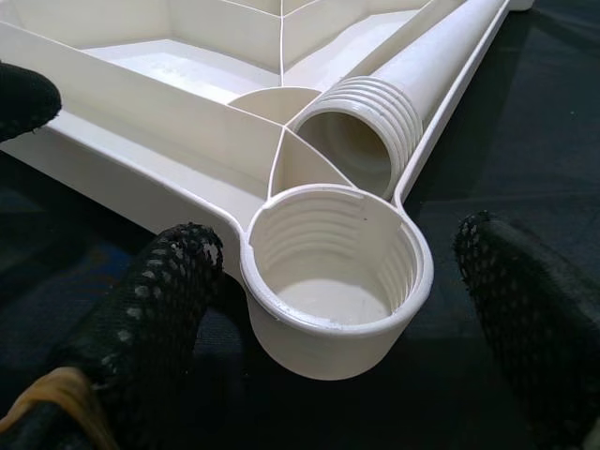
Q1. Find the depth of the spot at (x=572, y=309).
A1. 6.0 centimetres.

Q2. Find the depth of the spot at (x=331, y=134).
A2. 17.1 centimetres.

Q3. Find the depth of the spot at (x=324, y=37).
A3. 35.0 centimetres.

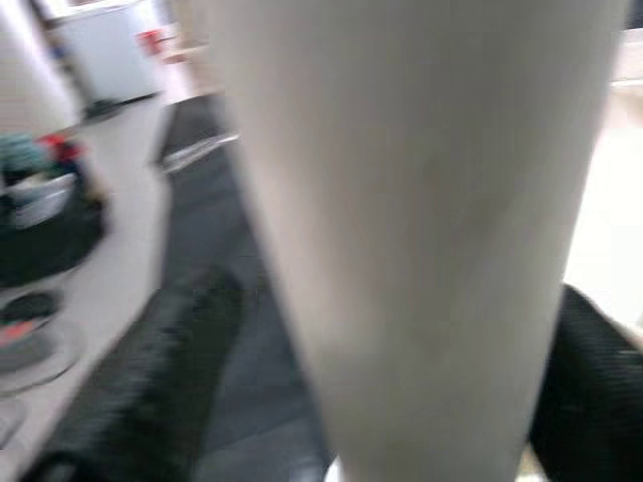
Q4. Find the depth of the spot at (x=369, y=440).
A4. 7.3 centimetres.

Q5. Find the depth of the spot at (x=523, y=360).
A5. 6.0 centimetres.

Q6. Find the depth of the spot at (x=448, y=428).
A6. 6.5 centimetres.

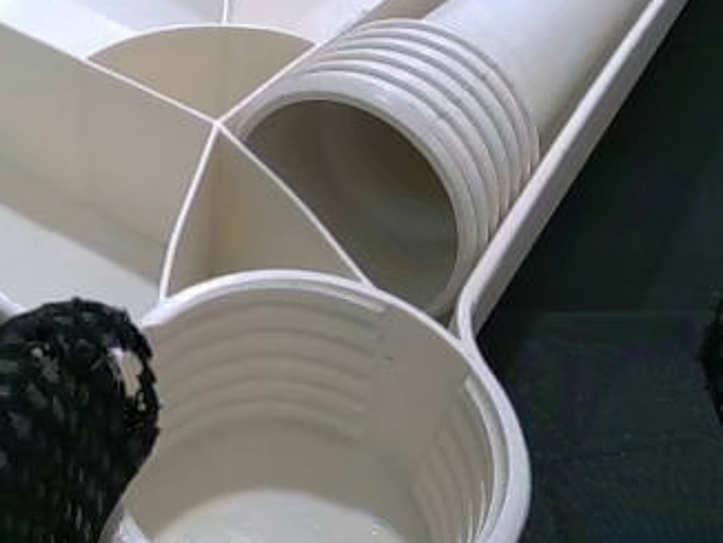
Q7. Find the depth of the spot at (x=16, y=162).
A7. 19.7 centimetres.

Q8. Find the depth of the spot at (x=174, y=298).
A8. 13.1 centimetres.

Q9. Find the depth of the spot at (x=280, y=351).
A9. 14.5 centimetres.

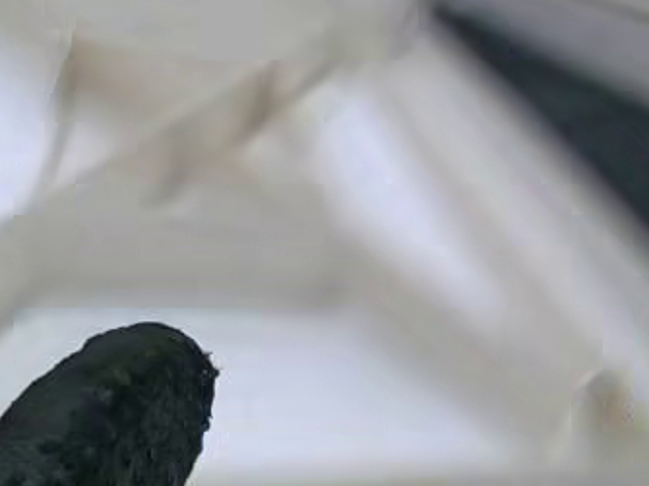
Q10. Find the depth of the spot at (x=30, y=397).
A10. 7.7 centimetres.

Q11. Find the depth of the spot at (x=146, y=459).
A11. 8.2 centimetres.

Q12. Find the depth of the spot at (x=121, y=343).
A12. 8.7 centimetres.

